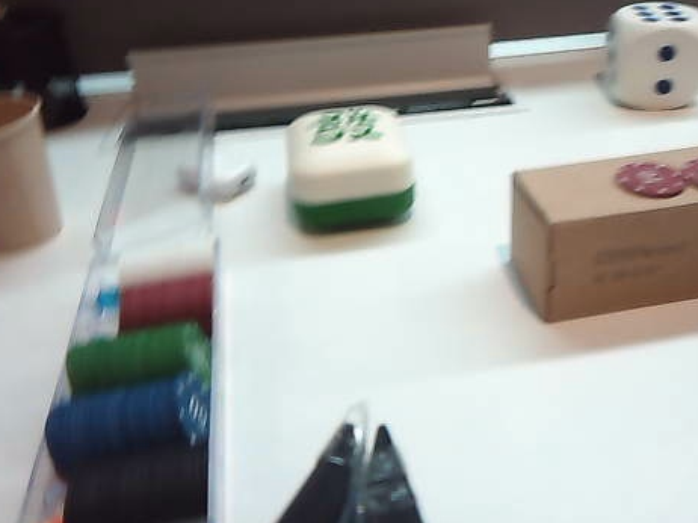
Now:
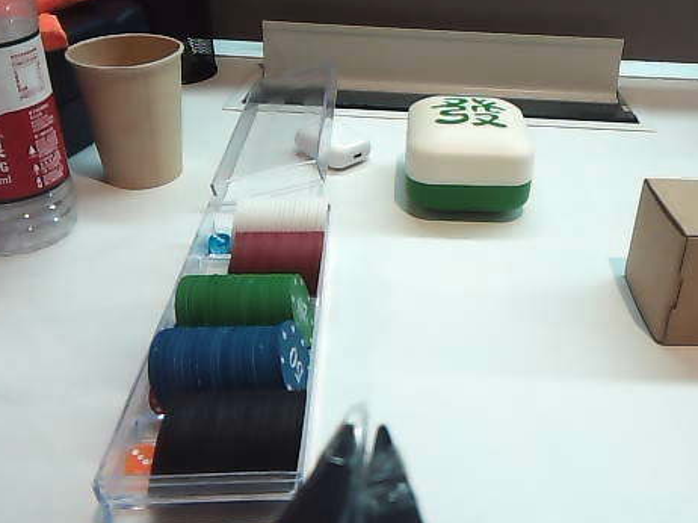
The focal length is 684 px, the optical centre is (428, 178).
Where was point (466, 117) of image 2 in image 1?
[341, 133]
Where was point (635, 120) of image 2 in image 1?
[509, 101]
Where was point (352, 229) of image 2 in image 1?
[245, 258]
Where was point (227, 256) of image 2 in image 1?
[117, 311]
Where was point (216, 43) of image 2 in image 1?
[79, 84]
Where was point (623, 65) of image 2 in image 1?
[492, 48]
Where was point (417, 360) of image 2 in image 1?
[321, 382]
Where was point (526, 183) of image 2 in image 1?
[409, 188]
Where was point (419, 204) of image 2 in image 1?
[308, 223]
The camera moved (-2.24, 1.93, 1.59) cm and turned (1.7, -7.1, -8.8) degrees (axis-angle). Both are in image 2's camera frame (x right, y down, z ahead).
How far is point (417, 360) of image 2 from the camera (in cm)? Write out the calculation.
Match in image 1: (321, 382)
Lens distortion: small
With the camera's turn undone = (321, 382) rotated by (-1.7, 7.1, 8.8) degrees = (375, 389)
Shift in x = 375 − 417 = -42 px
Pixels from centre = 375 − 428 = -53 px
Depth = (focal length × move right − pixels from centre × move ahead) ÷ shift = (684 × (-2.24) − (-53) × 1.59) ÷ (-42) = (-1532.16 − (-84.27)) ÷ (-42) = -1447.89 ÷ (-42) = 34.5 cm
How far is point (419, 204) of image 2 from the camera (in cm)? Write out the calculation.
Match in image 1: (308, 223)
Lens distortion: small
With the camera's turn undone = (308, 223) rotated by (-1.7, 7.1, 8.8) degrees = (387, 230)
Shift in x = 387 − 419 = -32 px
Pixels from centre = 387 − 428 = -41 px
Depth = (focal length × move right − pixels from centre × move ahead) ÷ shift = (684 × (-2.24) − (-41) × 1.59) ÷ (-32) = (-1532.16 − (-65.19)) ÷ (-32) = -1466.97 ÷ (-32) = 45.8 cm
